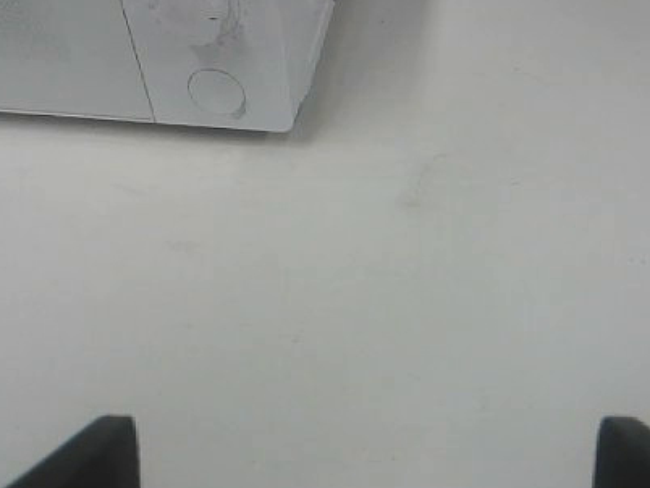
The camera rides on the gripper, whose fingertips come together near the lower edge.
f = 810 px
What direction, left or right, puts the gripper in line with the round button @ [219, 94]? left
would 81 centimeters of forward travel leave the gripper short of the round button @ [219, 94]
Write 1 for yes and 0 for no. 0
